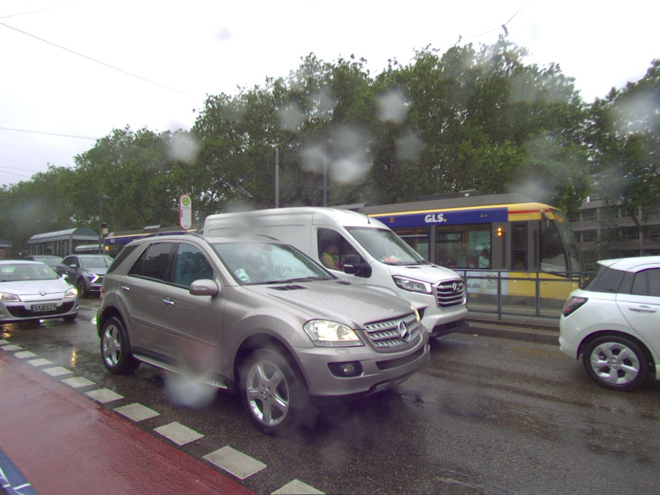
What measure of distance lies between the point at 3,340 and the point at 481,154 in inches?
1220

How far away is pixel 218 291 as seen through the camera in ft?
12.6

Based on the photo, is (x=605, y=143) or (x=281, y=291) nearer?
(x=281, y=291)

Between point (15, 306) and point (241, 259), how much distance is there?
242 inches

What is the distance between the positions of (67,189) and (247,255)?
215ft

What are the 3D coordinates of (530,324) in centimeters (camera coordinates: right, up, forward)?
(378, -142, 794)

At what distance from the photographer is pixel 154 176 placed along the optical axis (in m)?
58.6

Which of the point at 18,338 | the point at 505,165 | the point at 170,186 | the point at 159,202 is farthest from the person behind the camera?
the point at 159,202

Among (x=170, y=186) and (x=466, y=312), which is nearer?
(x=466, y=312)

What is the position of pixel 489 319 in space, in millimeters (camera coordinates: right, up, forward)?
(3300, -1450, 8700)

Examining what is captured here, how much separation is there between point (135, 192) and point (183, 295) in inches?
2086

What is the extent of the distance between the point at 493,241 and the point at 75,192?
214 ft

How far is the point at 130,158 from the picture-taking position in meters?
61.0

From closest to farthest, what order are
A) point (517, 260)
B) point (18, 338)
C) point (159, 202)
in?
point (18, 338), point (517, 260), point (159, 202)

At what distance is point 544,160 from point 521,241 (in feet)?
75.9

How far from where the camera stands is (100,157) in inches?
2379

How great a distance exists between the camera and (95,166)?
2526 inches

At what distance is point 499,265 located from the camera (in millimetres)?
11423

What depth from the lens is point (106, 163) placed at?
54874 millimetres

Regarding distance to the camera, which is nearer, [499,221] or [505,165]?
[499,221]

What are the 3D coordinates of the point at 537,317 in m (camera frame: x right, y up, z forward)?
(3.91, -1.28, 7.96)

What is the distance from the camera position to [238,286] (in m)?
3.77

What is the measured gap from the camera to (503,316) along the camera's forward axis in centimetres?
847
